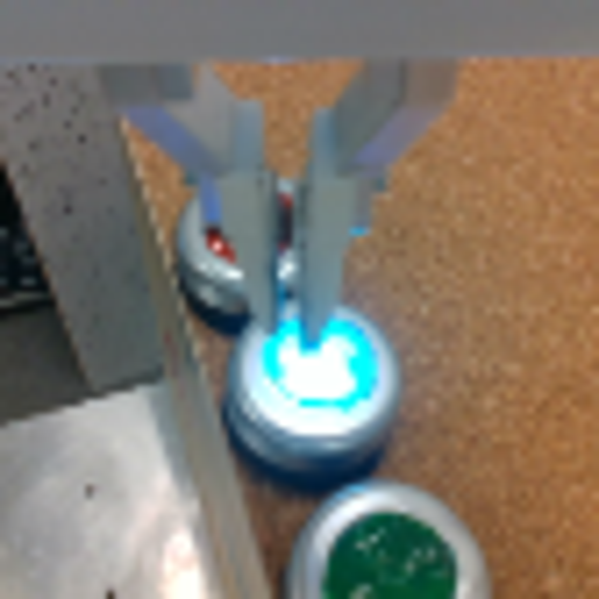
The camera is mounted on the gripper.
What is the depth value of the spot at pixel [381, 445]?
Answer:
29.2 cm
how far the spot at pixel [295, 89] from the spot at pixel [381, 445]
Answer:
22.9 cm
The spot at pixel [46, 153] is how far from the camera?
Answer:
120.4 cm
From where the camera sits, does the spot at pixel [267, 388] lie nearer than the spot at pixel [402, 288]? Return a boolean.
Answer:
true
